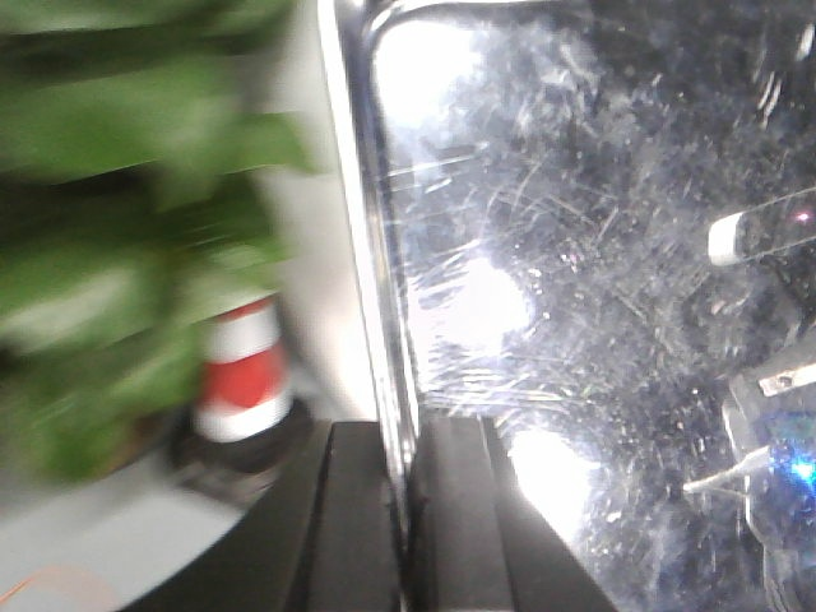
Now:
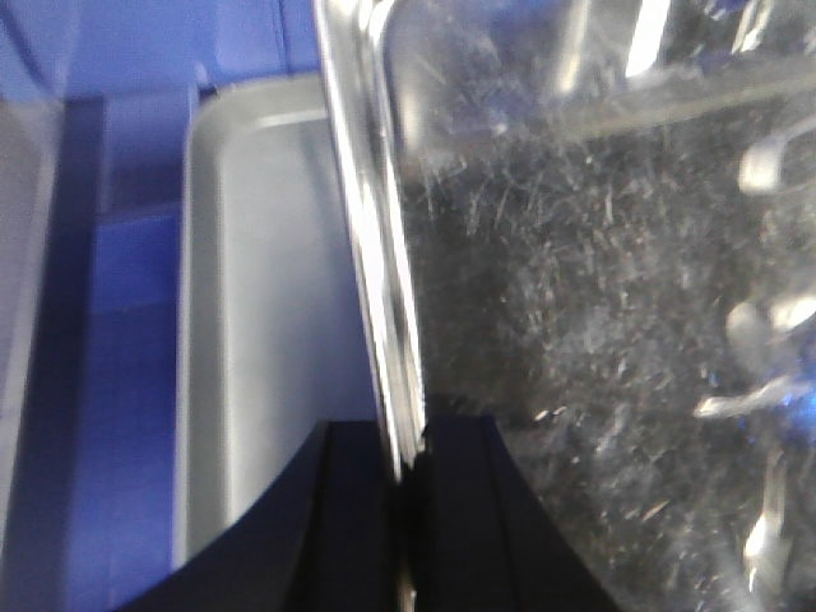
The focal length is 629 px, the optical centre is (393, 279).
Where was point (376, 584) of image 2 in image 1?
on the gripper
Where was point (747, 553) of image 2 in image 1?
out of view
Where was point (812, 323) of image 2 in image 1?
[596, 523]
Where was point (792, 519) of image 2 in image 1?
out of view
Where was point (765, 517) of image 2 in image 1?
out of view
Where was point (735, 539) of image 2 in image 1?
out of view
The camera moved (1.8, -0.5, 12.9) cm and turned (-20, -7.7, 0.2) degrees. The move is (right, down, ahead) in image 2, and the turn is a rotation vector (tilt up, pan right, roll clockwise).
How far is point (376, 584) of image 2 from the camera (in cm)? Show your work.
Match in image 1: it moves with the camera, so can't triangulate
Depth ≈ 6.9 cm
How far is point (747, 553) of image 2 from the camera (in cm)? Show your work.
Match in image 1: out of view, so can't triangulate
Depth ≈ 15.8 cm
